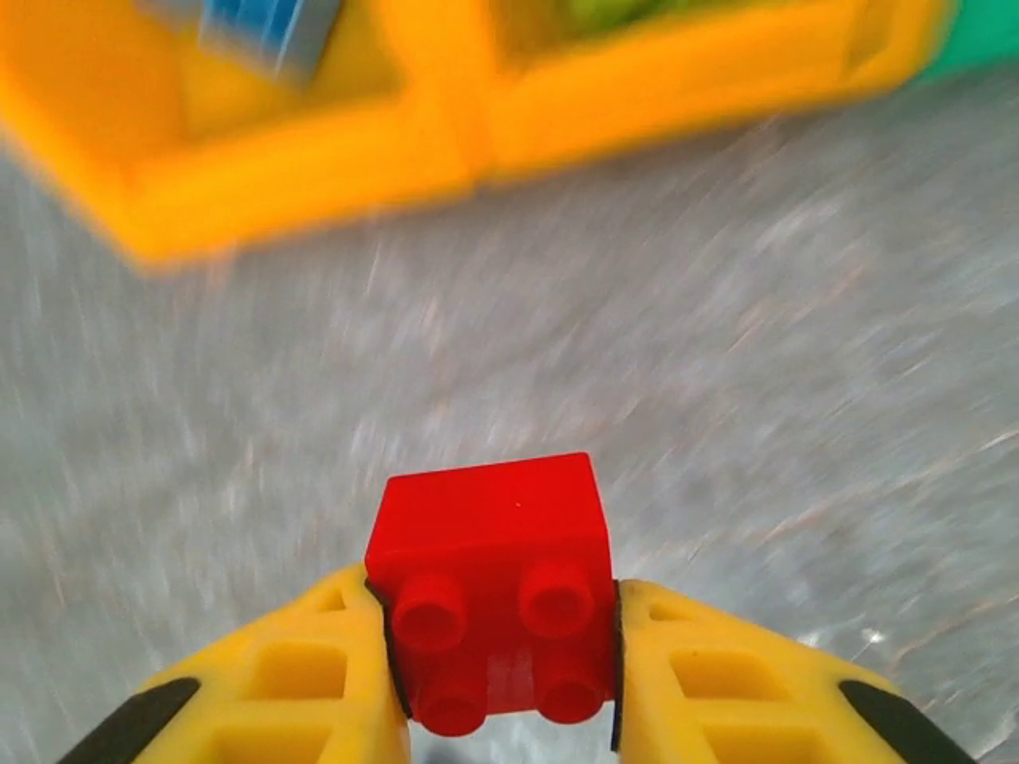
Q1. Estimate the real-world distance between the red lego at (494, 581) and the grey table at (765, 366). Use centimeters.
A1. About 15.2 cm apart.

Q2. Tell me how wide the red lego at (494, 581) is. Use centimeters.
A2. It measures about 3.1 cm.

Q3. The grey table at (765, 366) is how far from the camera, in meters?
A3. Approximately 0.204 m.

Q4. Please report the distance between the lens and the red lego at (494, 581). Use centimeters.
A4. Its depth is about 8.2 cm.

